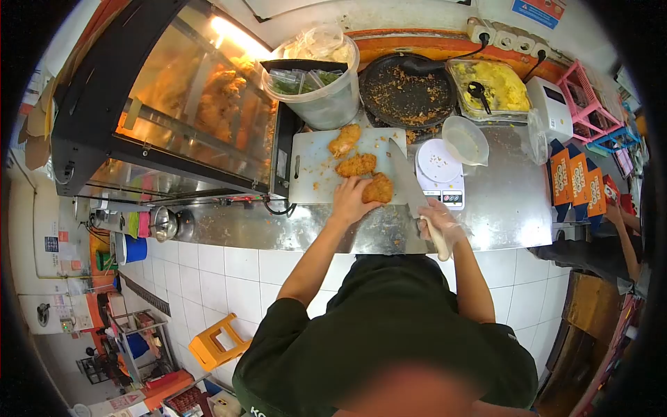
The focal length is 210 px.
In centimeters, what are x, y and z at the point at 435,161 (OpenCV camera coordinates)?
(28.2, -14.0, 52.1)

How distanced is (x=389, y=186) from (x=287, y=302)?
1.226ft

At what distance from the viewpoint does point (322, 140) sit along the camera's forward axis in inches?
24.99

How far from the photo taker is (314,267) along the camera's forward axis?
455mm

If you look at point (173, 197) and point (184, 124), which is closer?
point (184, 124)

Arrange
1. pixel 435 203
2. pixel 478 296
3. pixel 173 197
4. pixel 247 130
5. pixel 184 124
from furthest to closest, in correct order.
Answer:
pixel 173 197, pixel 247 130, pixel 435 203, pixel 478 296, pixel 184 124

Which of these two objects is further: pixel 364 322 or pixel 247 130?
pixel 247 130

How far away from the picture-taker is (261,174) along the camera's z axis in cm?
55.1

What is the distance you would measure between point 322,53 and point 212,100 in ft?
0.955

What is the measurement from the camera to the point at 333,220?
50.8 cm

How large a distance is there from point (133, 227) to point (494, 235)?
188.3 cm

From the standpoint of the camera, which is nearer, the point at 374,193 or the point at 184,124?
the point at 184,124

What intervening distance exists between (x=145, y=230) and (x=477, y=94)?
68.08 inches

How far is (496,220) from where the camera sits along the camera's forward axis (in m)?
0.485

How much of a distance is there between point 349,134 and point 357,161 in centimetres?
9.1

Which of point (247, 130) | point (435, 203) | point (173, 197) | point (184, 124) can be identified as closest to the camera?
point (184, 124)

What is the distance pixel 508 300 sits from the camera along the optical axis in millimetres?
1086

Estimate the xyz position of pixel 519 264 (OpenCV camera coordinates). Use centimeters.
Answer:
(140.8, 38.0, 109.7)

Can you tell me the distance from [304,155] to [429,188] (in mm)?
384

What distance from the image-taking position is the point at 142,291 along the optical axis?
2.444 m

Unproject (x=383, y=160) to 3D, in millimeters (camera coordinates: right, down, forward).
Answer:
(148, -151, 580)

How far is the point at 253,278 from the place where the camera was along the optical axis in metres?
1.691

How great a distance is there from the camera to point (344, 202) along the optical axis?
1.640 feet
